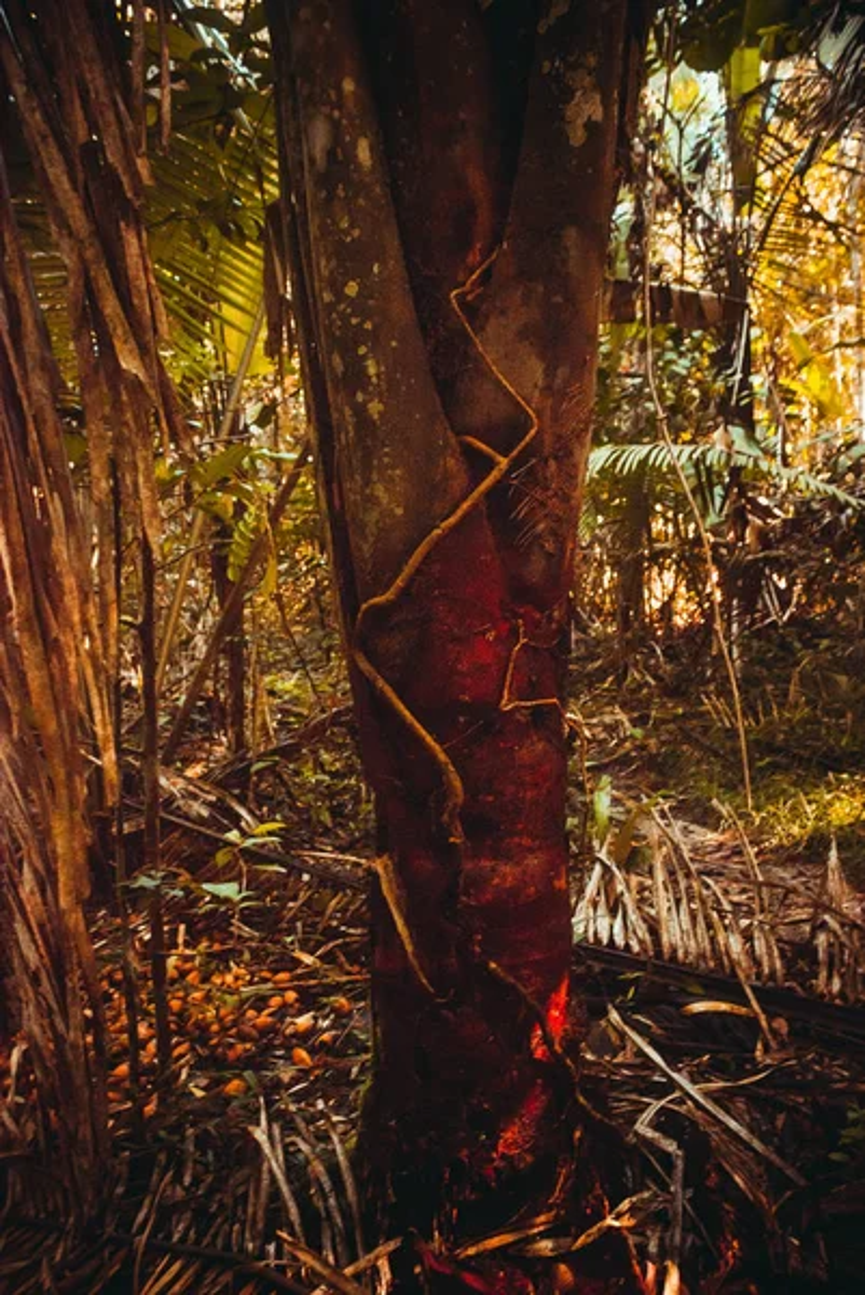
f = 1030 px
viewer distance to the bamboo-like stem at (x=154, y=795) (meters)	1.86
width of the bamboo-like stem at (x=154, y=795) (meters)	0.02
